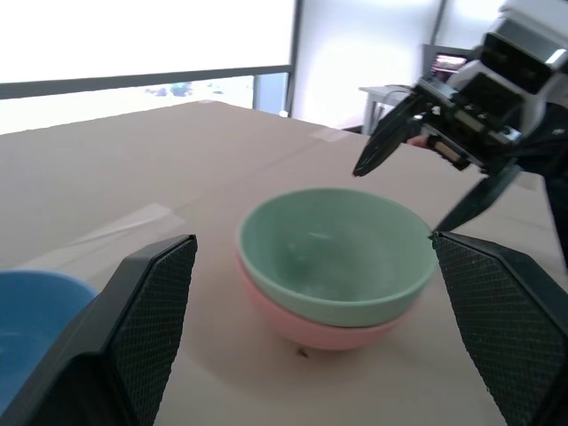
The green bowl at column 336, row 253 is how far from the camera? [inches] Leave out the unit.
11.7

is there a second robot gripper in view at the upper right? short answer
yes, there is

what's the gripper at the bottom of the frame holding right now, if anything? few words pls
nothing, fingers are open

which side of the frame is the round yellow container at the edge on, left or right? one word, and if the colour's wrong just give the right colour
Blue

